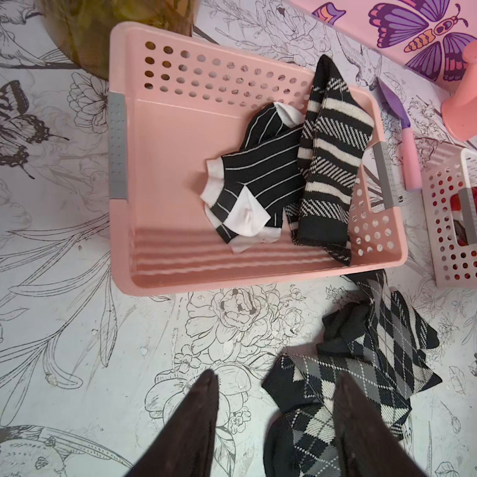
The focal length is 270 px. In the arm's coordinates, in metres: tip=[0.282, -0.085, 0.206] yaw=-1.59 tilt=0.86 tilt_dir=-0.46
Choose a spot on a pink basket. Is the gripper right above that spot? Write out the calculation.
Pink basket: pixel (164, 185)
Where the gripper would land: (188, 343)
Gap right in the image ≈ -0.039 m
Gap up in the image ≈ 0.147 m
Image right, in the arm's axes = (cos(yaw), sin(yaw)) = (cos(-1.59), sin(-1.59)) = (-0.019, -1.000)
Image up, in the arm's axes = (-sin(yaw), cos(yaw)) = (1.000, -0.019)
Move = gap right × image right + gap up × image up = -0.039 × (-0.019, -1.000) + 0.147 × (1.000, -0.019) = (0.148, 0.036) m
Goal = tip + move = (0.282, -0.085) + (0.148, 0.036) = (0.430, -0.049) m
Distance to move = √(0.148² + 0.036²) = 0.152 m
Lined up (within 0.02 m)? 0.152 ≥ 0.02, so no
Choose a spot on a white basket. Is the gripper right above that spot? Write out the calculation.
White basket: pixel (446, 231)
Where the gripper would land: (188, 343)
Gap right in the image ≈ 0.384 m
Gap up in the image ≈ 0.146 m
Image right, in the arm's axes = (cos(yaw), sin(yaw)) = (cos(-1.59), sin(-1.59)) = (-0.019, -1.000)
Image up, in the arm's axes = (-sin(yaw), cos(yaw)) = (1.000, -0.019)
Move = gap right × image right + gap up × image up = 0.384 × (-0.019, -1.000) + 0.146 × (1.000, -0.019) = (0.139, -0.387) m
Goal = tip + move = (0.282, -0.085) + (0.139, -0.387) = (0.421, -0.472) m
Distance to move = √(0.139² + (-0.387)²) = 0.411 m
Lined up (within 0.02 m)? 0.411 ≥ 0.02, so no
